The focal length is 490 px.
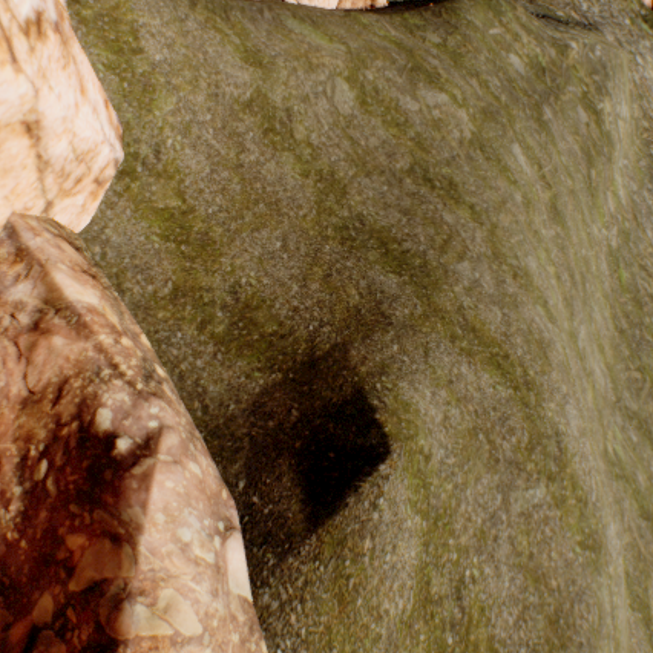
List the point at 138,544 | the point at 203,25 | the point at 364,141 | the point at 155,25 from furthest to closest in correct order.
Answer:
the point at 364,141 → the point at 203,25 → the point at 155,25 → the point at 138,544

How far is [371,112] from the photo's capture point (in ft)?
41.3

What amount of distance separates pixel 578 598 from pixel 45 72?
11.7 metres

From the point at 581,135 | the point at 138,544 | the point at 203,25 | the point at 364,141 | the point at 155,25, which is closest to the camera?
the point at 138,544

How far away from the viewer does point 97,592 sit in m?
5.17

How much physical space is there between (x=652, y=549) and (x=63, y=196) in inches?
658

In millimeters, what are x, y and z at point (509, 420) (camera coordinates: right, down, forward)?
(3402, 1681, 9339)

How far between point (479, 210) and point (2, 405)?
11.0 metres

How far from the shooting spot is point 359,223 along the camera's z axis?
10.7 metres

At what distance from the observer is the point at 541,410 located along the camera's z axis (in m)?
9.96

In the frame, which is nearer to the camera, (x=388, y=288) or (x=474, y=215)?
(x=388, y=288)

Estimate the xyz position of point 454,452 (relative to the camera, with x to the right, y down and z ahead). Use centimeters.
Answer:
(213, 204, 846)

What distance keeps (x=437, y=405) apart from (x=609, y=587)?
5390 mm

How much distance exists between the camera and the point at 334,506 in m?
6.88

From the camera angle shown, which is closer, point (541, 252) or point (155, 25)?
point (155, 25)

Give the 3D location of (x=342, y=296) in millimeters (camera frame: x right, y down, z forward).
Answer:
(316, -622, 9386)

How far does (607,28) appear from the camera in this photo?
41.9m

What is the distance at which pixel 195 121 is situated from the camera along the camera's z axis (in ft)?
31.3

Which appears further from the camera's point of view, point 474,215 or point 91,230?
point 474,215

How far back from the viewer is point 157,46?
924 centimetres

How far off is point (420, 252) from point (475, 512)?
17.1 feet

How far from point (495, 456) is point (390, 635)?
3.35 metres

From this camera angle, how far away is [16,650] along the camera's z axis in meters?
5.20
